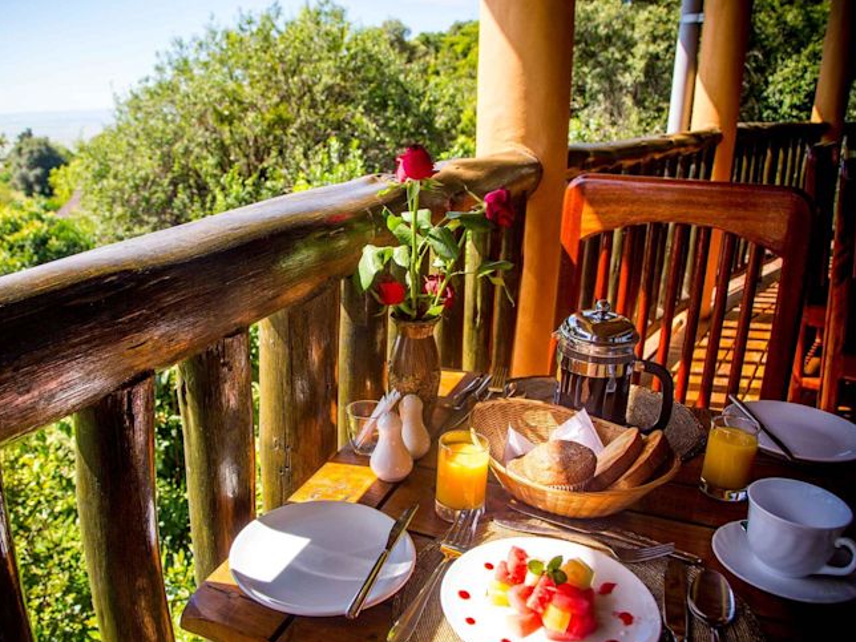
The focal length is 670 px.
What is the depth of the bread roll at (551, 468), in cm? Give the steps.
Endpoints: (511, 459), (592, 476)
Real size ≈ 12.8 cm
Size in pixels = √((592 - 511)² + (476 - 459)²) = 83 px
Depth = focal length · real size / size in pixels = 670 · 12.8 / 83 = 103.3 cm
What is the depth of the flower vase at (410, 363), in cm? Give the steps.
Endpoints: (426, 320), (426, 419)
Real size ≈ 20.0 cm
Size in pixels = 419 - 320 = 99 px
Depth = focal length · real size / size in pixels = 670 · 20.0 / 99 = 135.4 cm
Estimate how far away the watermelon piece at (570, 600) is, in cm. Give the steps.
Endpoints: (551, 598), (594, 607)
Real size ≈ 5.1 cm
Size in pixels = √((594 - 551)² + (607 - 598)²) = 44 px
Depth = focal length · real size / size in pixels = 670 · 5.1 / 44 = 77.7 cm
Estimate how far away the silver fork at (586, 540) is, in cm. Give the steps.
Endpoints: (493, 524), (671, 554)
Real size ≈ 25.4 cm
Size in pixels = √((671 - 493)² + (554 - 524)²) = 181 px
Depth = focal length · real size / size in pixels = 670 · 25.4 / 181 = 94.0 cm
